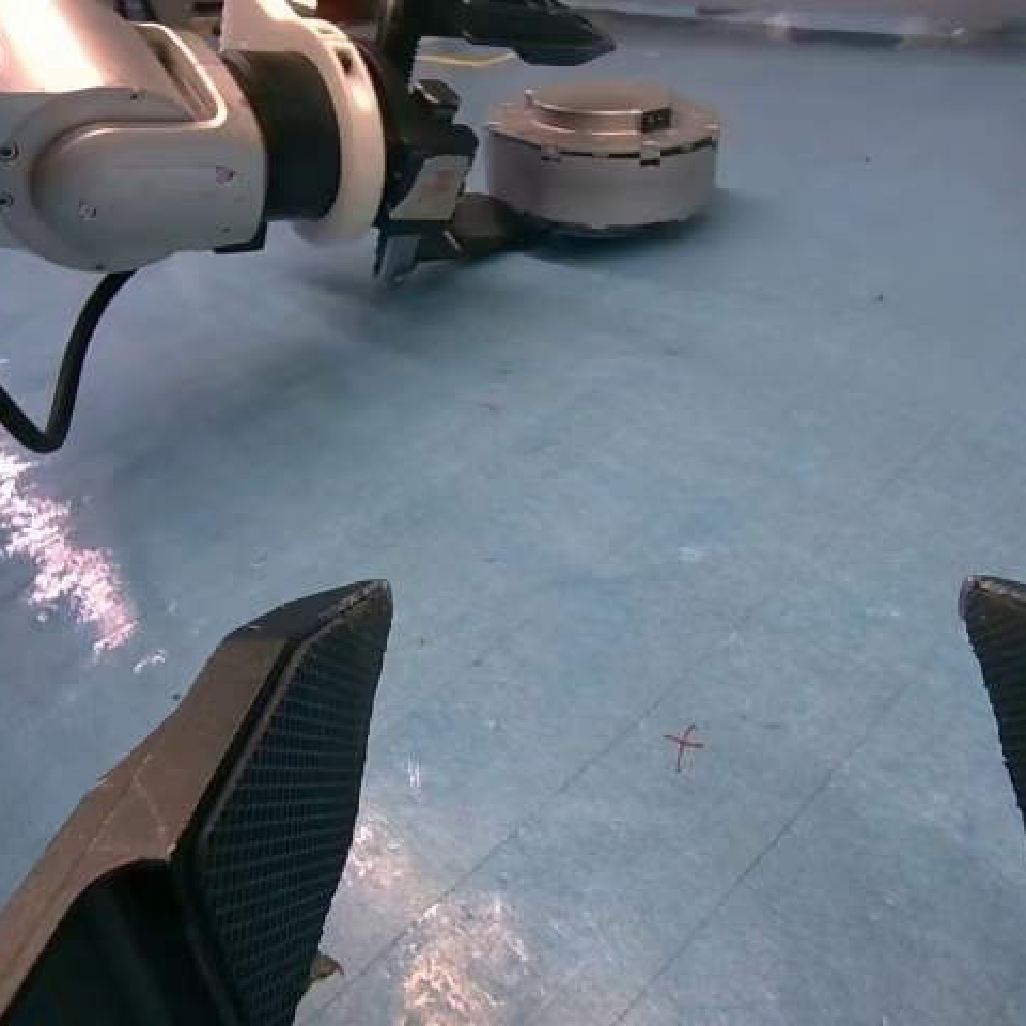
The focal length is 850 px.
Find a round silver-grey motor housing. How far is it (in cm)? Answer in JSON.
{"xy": [588, 159], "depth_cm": 32.2}
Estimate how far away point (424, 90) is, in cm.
27.9
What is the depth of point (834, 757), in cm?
15.4
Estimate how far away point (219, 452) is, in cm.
25.6
